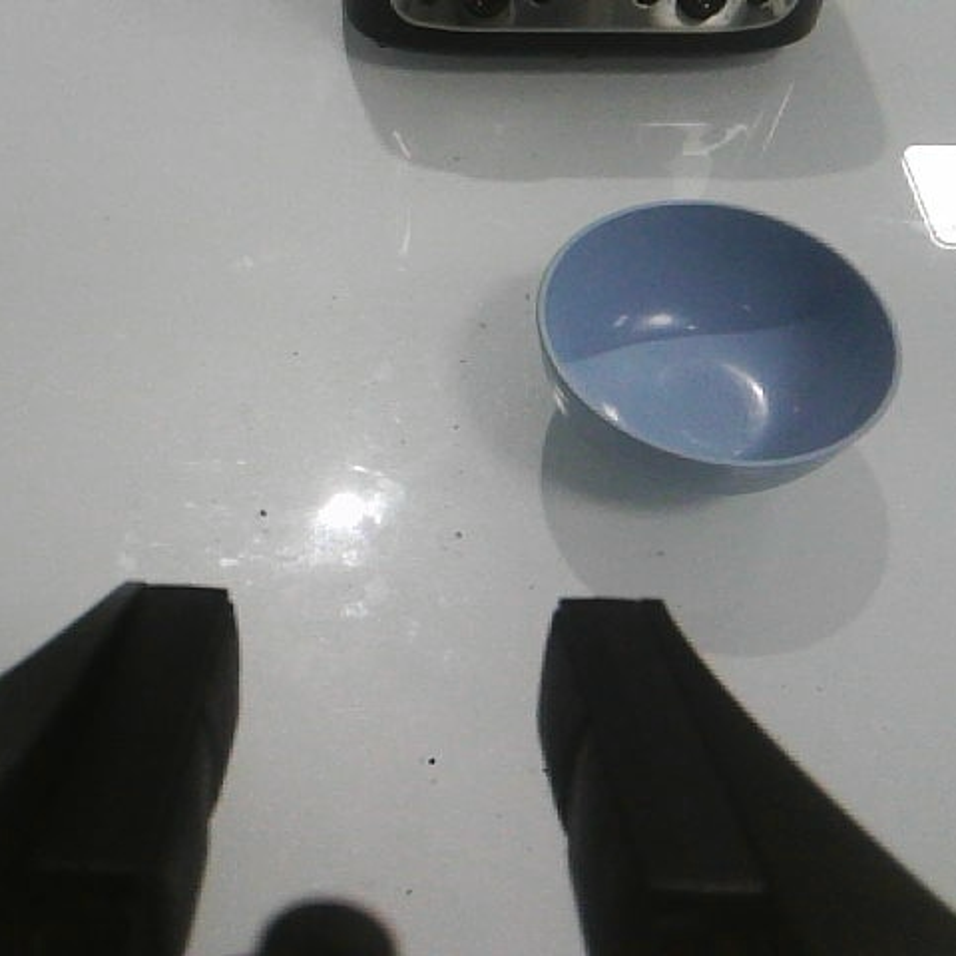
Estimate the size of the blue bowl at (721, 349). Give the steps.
Actual size ≈ 13.3 cm
Edges: (548, 270), (879, 415)
Apparent size = √((879 − 548)² + (415 − 270)²) = 361 px
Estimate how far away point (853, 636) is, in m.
0.361
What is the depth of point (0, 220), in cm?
48.6
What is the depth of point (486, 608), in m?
0.366
